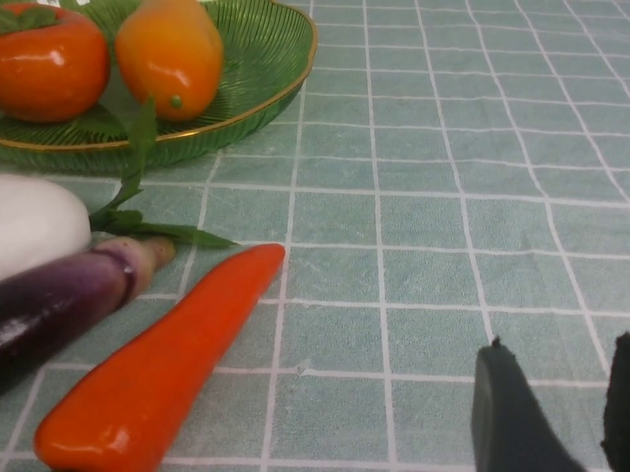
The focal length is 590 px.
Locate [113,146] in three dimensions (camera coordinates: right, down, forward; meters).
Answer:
(-0.102, -0.045, 0.306)

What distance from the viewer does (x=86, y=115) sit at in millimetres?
392

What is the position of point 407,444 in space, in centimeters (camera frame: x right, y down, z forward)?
(3.5, 7.9, 22.5)

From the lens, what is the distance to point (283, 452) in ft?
0.73

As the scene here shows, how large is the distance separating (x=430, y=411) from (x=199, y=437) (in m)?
0.09

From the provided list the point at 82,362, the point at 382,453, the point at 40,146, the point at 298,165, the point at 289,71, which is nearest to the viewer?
the point at 382,453

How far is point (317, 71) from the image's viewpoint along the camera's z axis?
450 mm

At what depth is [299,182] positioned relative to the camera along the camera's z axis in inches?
13.59

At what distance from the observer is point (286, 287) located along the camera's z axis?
28.5 cm

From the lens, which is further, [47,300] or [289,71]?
[289,71]

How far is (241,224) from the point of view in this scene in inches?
12.50

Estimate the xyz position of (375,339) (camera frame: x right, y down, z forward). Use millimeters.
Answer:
(27, 46, 262)

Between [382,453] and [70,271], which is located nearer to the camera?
[382,453]

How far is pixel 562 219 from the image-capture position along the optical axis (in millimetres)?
323

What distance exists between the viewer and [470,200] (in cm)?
33.4

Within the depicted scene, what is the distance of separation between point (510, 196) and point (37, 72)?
0.908 feet

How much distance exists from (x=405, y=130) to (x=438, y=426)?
0.21 meters

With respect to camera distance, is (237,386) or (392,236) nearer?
(237,386)

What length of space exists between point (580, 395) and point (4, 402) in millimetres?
231

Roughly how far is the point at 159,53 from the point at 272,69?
99 mm

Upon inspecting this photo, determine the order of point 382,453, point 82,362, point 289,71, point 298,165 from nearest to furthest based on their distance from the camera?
point 382,453
point 82,362
point 298,165
point 289,71

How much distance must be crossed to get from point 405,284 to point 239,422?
104 millimetres

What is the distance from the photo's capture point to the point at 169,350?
0.22 metres
